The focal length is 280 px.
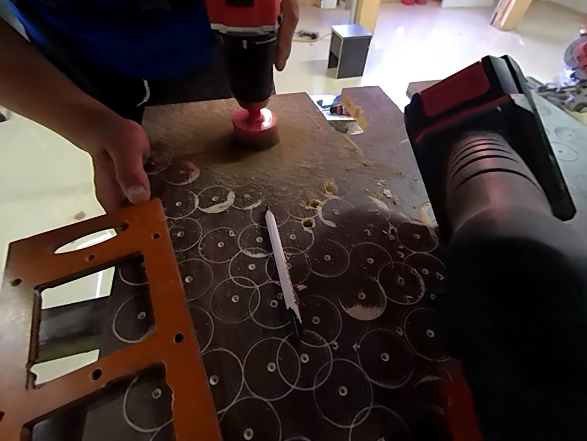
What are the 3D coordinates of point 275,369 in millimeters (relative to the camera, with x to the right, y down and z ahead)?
(-11, 91, 173)

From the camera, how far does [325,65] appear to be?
8.044ft

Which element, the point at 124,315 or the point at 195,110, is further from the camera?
the point at 195,110

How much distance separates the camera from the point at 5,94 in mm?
278

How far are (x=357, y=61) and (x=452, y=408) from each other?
8.758ft

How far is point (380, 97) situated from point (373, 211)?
8.56 inches

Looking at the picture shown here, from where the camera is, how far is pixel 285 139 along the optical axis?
324 mm

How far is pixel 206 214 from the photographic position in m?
0.251

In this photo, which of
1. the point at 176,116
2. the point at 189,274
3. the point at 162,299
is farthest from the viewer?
the point at 176,116

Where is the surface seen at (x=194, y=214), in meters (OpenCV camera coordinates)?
(-0.087, -0.005, 0.251)

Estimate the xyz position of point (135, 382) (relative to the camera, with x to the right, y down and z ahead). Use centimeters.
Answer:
(-9.3, 9.5, 16.7)

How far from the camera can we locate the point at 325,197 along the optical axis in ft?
0.877

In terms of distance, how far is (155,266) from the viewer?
0.208 meters

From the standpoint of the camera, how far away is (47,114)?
279 millimetres

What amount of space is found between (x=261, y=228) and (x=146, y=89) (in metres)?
0.347

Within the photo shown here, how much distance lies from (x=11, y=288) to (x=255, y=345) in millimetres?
169

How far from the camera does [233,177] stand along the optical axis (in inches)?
11.12

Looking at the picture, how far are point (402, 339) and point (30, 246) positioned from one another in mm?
277

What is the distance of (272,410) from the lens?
16.0 centimetres

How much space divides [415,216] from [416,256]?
0.148 feet

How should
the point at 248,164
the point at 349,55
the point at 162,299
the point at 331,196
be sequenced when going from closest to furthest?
1. the point at 162,299
2. the point at 331,196
3. the point at 248,164
4. the point at 349,55

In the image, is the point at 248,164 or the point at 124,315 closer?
the point at 124,315

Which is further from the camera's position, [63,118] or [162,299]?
[63,118]
